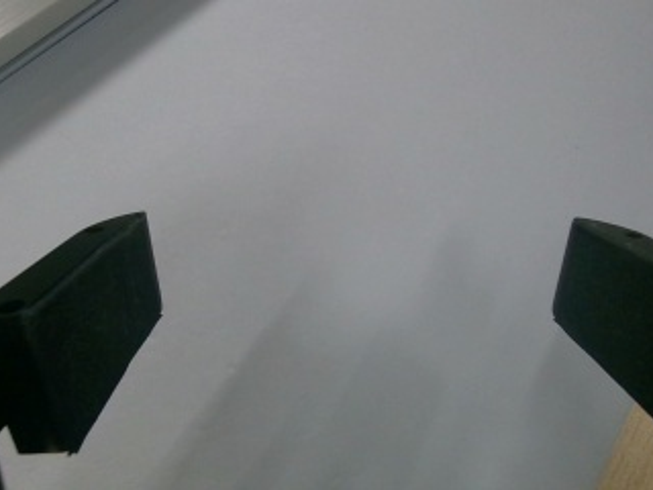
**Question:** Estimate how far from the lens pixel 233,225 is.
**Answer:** 15.5cm

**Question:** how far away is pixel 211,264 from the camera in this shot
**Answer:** 14.9cm

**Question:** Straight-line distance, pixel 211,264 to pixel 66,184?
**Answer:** 7.1cm

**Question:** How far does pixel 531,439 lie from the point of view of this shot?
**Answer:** 11.7cm

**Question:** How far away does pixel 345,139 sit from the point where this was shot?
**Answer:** 17.1cm

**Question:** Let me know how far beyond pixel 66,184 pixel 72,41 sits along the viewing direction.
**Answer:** 4.1cm

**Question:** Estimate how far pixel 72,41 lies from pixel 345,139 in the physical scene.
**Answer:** 14.6cm

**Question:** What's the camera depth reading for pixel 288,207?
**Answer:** 15.8cm

